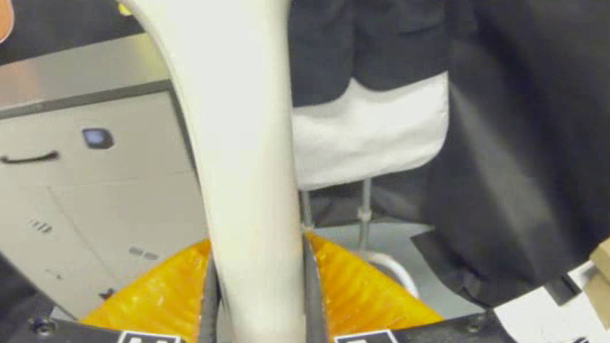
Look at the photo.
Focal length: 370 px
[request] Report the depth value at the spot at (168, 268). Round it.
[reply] 11 cm
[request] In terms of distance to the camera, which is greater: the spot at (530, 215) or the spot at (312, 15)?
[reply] the spot at (530, 215)
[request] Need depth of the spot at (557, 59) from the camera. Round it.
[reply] 60 cm
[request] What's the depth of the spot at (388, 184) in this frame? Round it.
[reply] 142 cm
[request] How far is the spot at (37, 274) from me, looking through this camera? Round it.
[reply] 61 cm
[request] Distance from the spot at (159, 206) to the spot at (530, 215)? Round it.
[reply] 92 cm
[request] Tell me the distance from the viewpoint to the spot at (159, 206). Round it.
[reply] 52 cm
